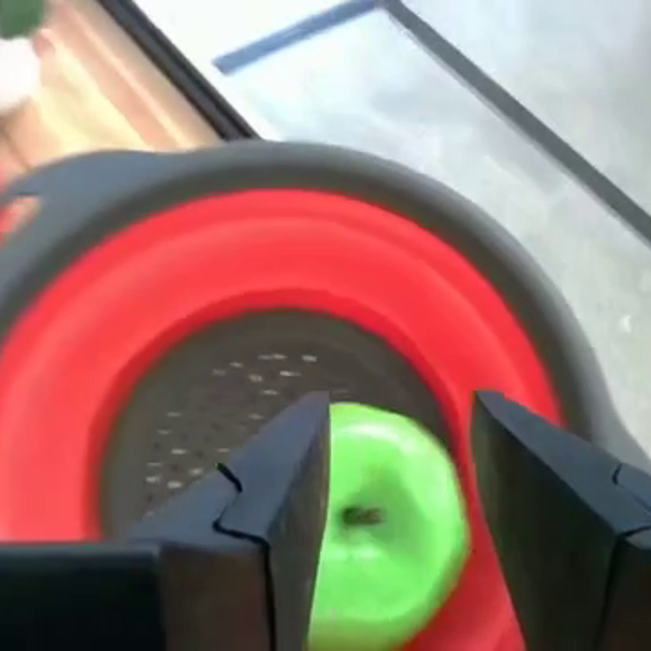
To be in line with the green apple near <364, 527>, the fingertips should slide 8 millimetres left.
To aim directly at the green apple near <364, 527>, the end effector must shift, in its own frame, down.
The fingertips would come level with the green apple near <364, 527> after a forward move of 39 millimetres.
